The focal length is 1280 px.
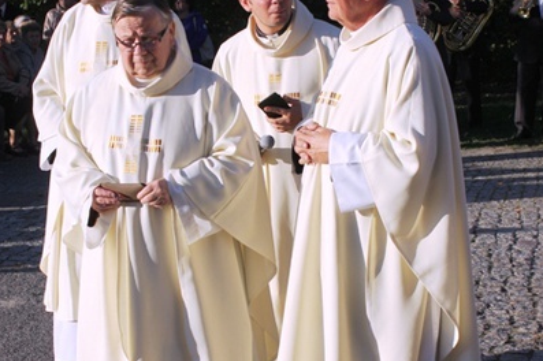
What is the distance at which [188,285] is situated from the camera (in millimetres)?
5080

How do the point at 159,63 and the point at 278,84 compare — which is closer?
the point at 159,63

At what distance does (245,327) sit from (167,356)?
35 centimetres

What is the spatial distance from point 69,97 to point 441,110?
200 centimetres

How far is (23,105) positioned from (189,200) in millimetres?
10964

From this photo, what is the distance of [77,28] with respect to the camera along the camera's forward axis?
645 cm

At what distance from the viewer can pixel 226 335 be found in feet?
16.8

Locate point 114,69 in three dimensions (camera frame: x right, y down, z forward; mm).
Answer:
(-654, -464, 5341)

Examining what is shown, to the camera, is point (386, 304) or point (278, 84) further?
point (278, 84)

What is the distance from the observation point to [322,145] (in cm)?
484

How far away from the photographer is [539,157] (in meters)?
14.6

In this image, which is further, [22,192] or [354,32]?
[22,192]

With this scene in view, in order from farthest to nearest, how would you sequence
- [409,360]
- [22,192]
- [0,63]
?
[0,63]
[22,192]
[409,360]

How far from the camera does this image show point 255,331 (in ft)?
18.5

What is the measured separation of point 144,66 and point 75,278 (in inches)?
53.0

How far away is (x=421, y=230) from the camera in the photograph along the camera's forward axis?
4837mm

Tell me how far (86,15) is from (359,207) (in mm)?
2274

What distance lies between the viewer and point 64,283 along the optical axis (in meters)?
6.06

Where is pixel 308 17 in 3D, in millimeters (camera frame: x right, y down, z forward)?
(181, -800, 6302)

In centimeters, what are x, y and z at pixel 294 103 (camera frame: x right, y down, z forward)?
(10, -34, 568)

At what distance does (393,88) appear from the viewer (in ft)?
15.7

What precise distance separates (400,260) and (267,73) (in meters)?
1.70

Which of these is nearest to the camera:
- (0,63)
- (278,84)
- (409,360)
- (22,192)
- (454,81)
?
(409,360)
